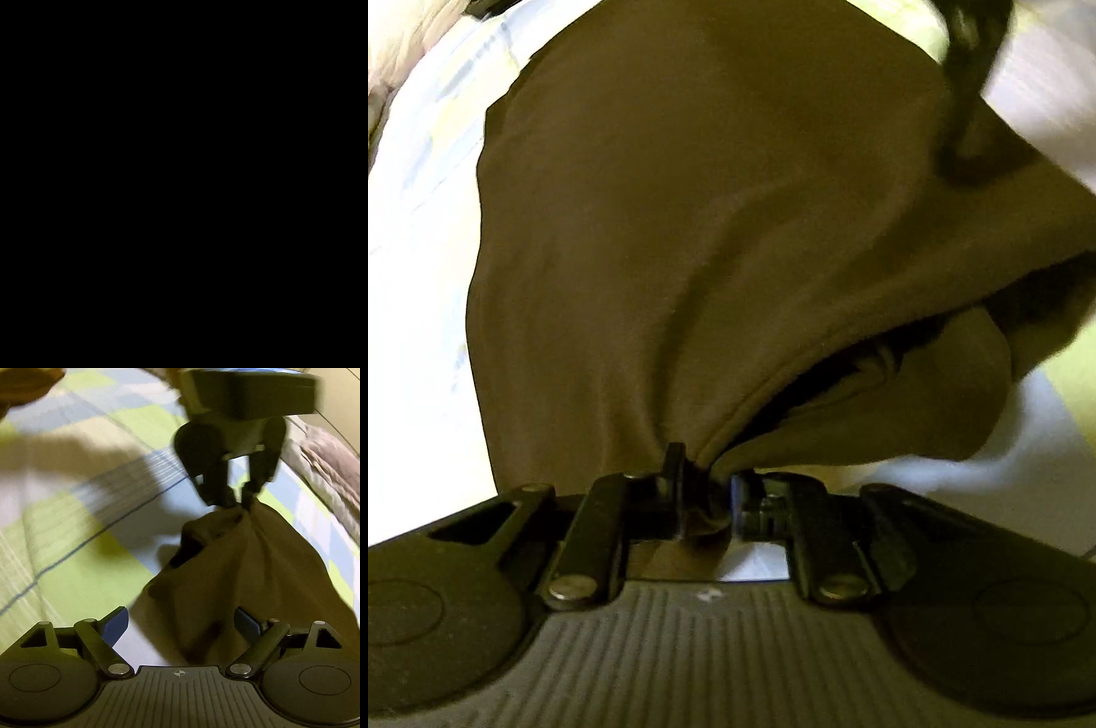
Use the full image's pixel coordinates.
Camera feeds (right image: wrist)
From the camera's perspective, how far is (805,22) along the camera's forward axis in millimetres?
225

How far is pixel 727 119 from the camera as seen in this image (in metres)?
0.229

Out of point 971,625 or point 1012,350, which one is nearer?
point 971,625

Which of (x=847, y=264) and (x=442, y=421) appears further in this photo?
(x=442, y=421)

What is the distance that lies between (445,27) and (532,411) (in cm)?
122.9

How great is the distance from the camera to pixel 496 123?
0.359m

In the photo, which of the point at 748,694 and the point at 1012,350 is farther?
the point at 1012,350

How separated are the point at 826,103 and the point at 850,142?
3.3 centimetres

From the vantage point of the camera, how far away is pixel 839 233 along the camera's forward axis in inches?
7.12

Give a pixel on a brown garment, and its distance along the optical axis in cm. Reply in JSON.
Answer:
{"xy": [706, 196], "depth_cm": 22.3}

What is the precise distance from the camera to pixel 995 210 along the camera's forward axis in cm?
15.7

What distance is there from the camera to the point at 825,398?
0.166 metres

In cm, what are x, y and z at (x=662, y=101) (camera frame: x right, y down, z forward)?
(-4.3, -16.8, 25.6)

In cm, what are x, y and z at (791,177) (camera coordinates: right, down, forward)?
(2.9, -8.9, 20.4)

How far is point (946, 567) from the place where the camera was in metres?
0.064

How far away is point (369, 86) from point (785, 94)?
3.473 ft

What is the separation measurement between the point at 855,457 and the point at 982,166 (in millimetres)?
137

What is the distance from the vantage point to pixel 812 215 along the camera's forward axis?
19.3 cm
